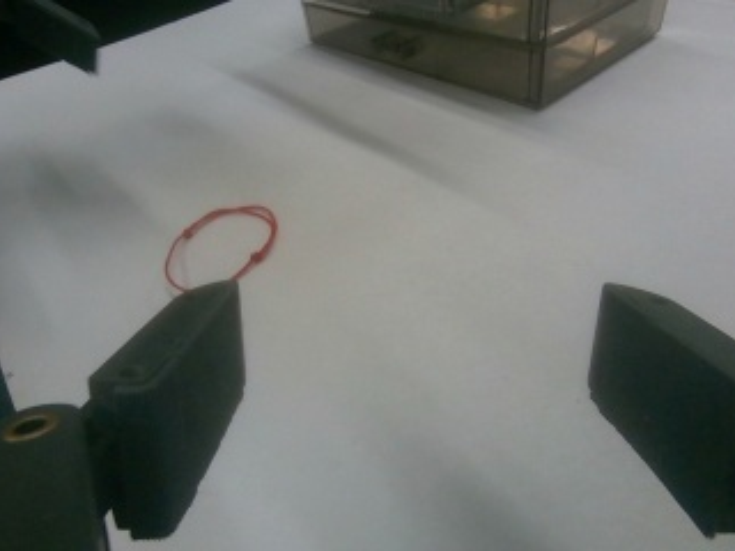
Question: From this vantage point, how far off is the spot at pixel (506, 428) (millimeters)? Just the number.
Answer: 159

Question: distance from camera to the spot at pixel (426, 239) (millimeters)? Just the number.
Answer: 228

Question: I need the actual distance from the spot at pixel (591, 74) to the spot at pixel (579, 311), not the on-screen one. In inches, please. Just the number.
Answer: 7.4

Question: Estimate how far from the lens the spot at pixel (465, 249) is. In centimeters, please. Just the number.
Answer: 22.0

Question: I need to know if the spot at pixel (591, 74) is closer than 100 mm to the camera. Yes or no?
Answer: no

